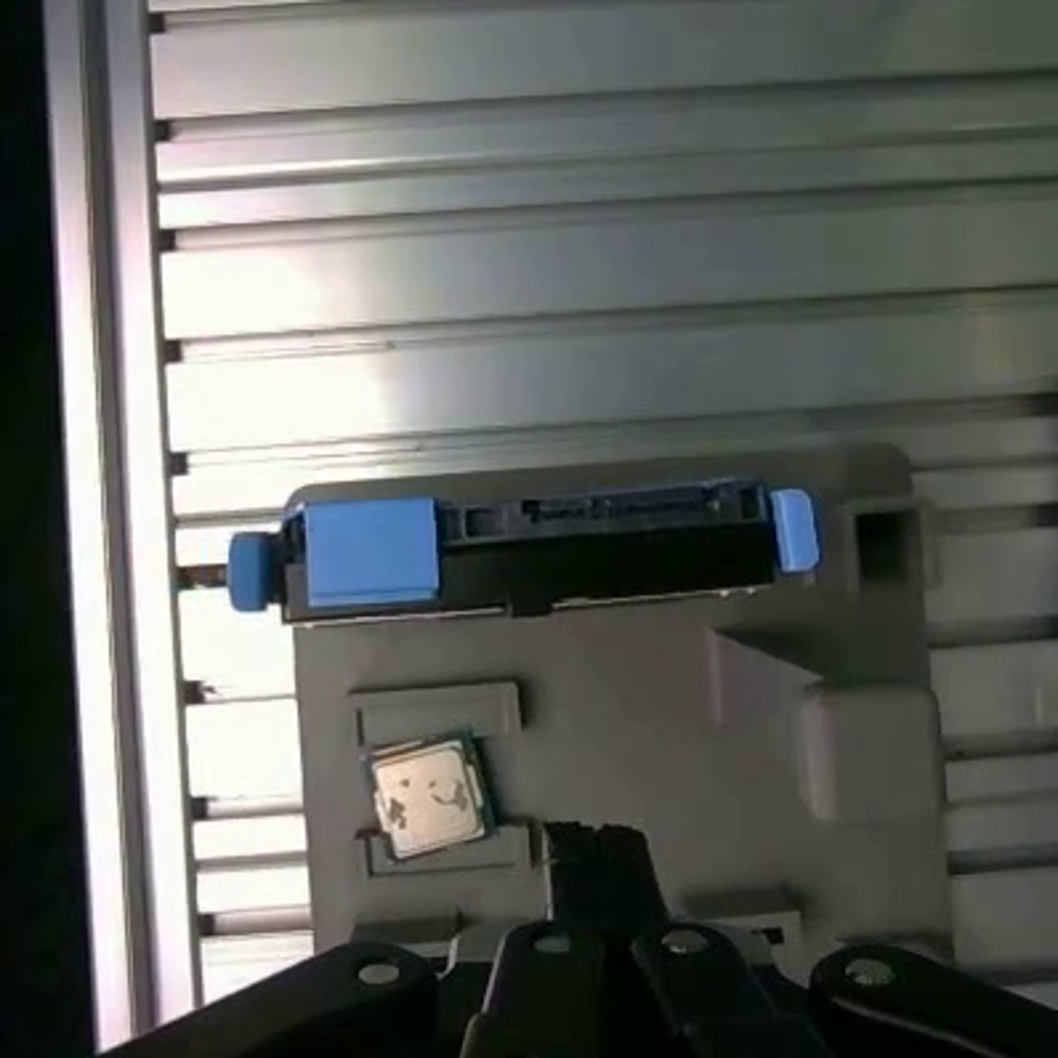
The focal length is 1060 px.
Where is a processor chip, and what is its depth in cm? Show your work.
Location: (429, 790)
Endpoints: (379, 807), (482, 781)
Span in pixels = sqrt((482 - 379)^2 + (807 - 781)^2) = 106 px
True span ≈ 3.4 cm
Distance = focal length * true span / span in pixels = 1060 * 3.4 / 106 = 34.0 cm
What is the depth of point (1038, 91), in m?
0.38
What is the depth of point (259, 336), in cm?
37.2
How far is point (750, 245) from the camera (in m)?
0.38
